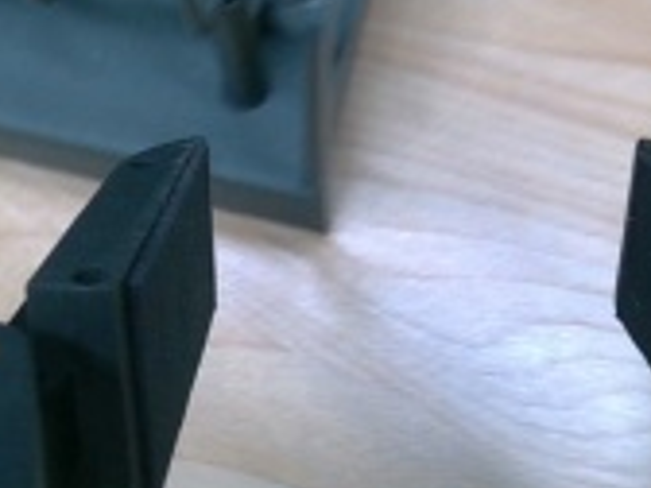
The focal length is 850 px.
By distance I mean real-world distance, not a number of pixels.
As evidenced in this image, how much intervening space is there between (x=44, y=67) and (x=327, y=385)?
0.083m

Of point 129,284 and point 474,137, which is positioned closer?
point 129,284

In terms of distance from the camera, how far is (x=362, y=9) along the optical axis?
0.175 metres

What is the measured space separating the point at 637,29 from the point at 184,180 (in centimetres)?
13.3

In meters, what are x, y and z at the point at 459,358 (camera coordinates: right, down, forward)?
(0.024, 0.020, 0.154)

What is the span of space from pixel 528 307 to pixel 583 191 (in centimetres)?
2.8

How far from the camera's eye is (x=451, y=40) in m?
0.185

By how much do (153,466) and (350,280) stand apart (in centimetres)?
8.6

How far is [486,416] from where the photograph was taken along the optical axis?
0.149 m

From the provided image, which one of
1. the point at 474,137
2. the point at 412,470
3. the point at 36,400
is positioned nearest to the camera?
the point at 36,400

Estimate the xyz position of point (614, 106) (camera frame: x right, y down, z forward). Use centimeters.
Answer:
(6.1, -2.9, 17.5)

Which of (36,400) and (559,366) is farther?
(559,366)

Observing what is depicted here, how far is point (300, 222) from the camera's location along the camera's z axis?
0.539 ft

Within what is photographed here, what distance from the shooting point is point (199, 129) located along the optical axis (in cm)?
16.0

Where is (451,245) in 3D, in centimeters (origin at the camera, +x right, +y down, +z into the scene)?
(2.4, 0.0, 16.3)

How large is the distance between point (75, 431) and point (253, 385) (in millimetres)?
79

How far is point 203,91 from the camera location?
16.0 cm

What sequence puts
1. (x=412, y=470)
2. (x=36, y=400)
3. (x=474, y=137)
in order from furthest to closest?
1. (x=474, y=137)
2. (x=412, y=470)
3. (x=36, y=400)

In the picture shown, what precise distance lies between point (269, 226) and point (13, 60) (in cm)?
6.1

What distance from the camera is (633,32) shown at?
0.603 ft

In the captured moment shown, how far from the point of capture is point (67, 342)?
0.237 feet

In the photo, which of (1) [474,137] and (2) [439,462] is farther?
(1) [474,137]

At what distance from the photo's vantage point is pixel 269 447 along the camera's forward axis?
0.148 metres
